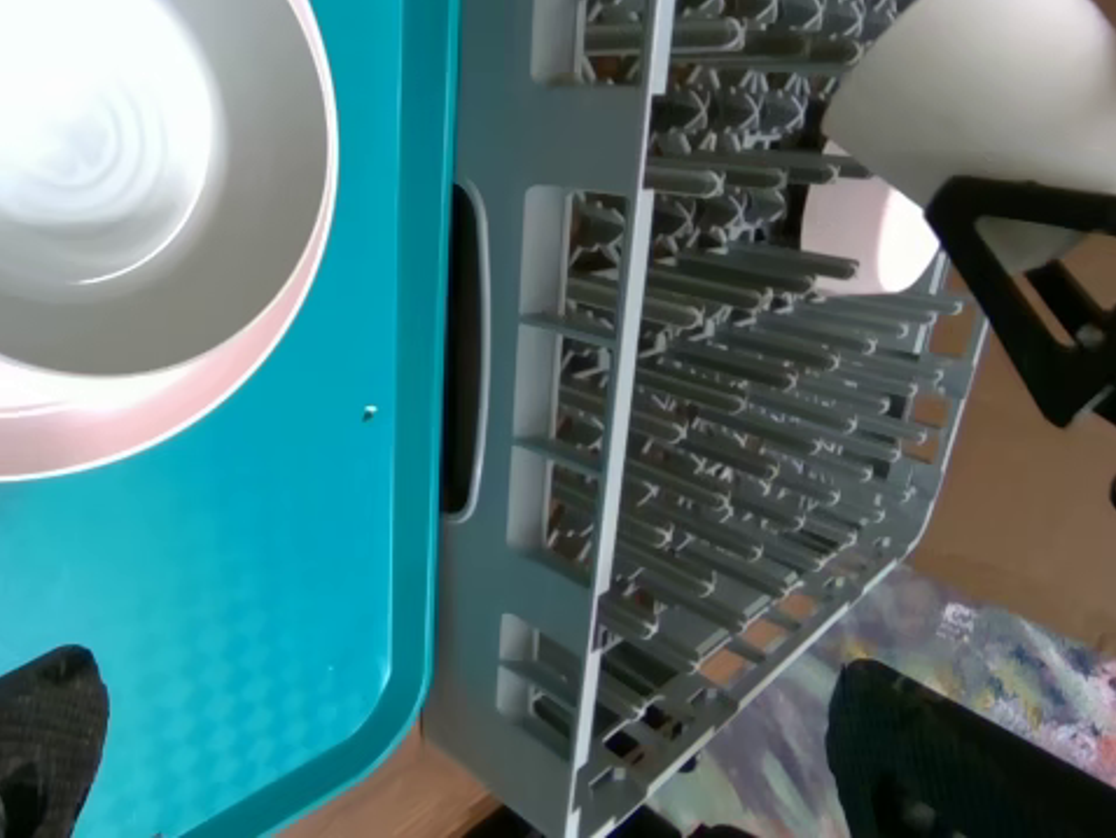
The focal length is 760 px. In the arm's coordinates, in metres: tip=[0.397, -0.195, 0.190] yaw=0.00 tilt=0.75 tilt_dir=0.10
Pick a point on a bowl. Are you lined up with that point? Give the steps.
Bowl: pixel (71, 145)
Going straight down, the gripper lands at: (76, 386)
Error right in the picture ≈ 0.020 m
Error up in the picture ≈ 0.057 m
Picture right, in the arm's axes = (cos(yaw), sin(yaw)) = (cos(0.00), sin(0.00)) = (1.000, 0.000)
Picture up, in the arm's axes = (-sin(yaw), cos(yaw)) = (0.000, 1.000)
Move = error right · picture right + error up · picture up = 0.020 · (1.000, 0.000) + 0.057 · (0.000, 1.000) = (0.020, 0.057) m
New position = tip + move = (0.397, -0.195) + (0.020, 0.057) = (0.417, -0.138) m
Length of the move = √(0.020² + 0.057²) = 0.060 m
Lined up (within 0.02 m)? 0.060 ≥ 0.02, so no
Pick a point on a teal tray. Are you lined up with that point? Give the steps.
Teal tray: pixel (225, 559)
Going straight down, the gripper lands at: (76, 386)
Error right in the picture ≈ 0.053 m
Error up in the picture ≈ -0.098 m
Picture right, in the arm's axes = (cos(yaw), sin(yaw)) = (cos(0.00), sin(0.00)) = (1.000, 0.000)
Picture up, in the arm's axes = (-sin(yaw), cos(yaw)) = (0.000, 1.000)
Move = error right · picture right + error up · picture up = 0.053 · (1.000, 0.000) + (-0.098) · (0.000, 1.000) = (0.053, -0.098) m
New position = tip + move = (0.397, -0.195) + (0.053, -0.098) = (0.450, -0.293) m
Length of the move = √(0.053² + (-0.098)²) = 0.111 m
Lined up (within 0.02 m)? 0.111 ≥ 0.02, so no
